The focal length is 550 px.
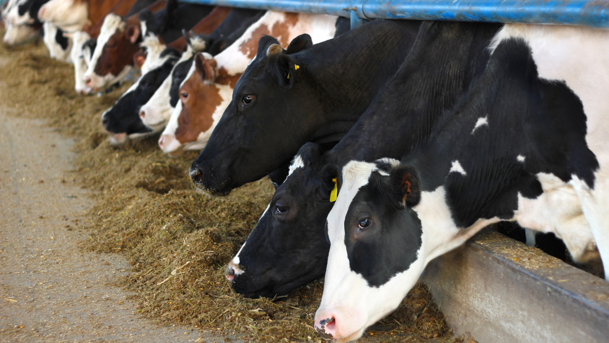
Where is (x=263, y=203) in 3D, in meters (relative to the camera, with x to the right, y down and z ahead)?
(-0.34, 0.27, 4.53)

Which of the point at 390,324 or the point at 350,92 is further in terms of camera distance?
the point at 350,92

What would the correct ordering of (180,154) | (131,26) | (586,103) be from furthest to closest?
(131,26), (180,154), (586,103)

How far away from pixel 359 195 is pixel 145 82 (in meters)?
4.86

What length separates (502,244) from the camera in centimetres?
270

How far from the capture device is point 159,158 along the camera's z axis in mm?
6176

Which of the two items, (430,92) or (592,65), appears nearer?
(592,65)

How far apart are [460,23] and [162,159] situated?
393cm

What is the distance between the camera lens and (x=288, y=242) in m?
3.16

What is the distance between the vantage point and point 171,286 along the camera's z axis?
317cm

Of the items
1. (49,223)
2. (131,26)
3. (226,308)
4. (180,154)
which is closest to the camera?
(226,308)

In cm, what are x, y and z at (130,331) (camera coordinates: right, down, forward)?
(-89, 82, 281)

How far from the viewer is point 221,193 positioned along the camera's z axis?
393 centimetres

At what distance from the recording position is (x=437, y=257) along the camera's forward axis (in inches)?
117

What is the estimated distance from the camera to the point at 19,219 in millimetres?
4566

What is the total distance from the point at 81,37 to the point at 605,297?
925 cm

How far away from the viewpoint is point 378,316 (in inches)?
100

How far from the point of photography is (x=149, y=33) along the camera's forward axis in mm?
7305

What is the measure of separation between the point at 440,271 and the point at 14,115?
753cm

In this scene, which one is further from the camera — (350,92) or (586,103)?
(350,92)

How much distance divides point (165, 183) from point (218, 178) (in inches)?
65.5

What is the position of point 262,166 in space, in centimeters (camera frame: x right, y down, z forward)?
(-29, -4, 376)

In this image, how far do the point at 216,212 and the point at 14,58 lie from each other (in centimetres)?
988
